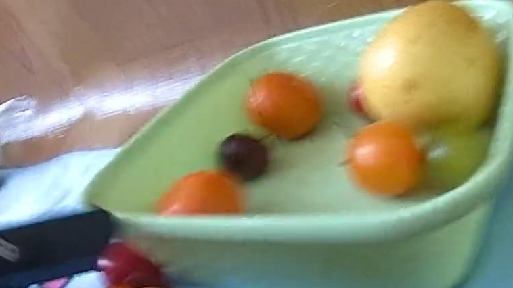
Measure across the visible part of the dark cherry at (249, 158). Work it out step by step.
Physical span ~ 2.7 cm
Edges: (221, 142), (267, 169)
Apparent span = sqrt((267 - 221)**2 + (169 - 142)**2) = 53 px
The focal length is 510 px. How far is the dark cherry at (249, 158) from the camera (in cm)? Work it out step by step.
Distance from the camera = focal length * physical span / apparent span = 510 * 2.7 / 53 = 26.0 cm
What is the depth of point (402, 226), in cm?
11.4
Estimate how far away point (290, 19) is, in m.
0.313
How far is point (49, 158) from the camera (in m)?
0.473
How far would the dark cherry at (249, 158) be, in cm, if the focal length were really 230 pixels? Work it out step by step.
Distance from the camera = focal length * physical span / apparent span = 230 * 2.7 / 53 = 11.7 cm
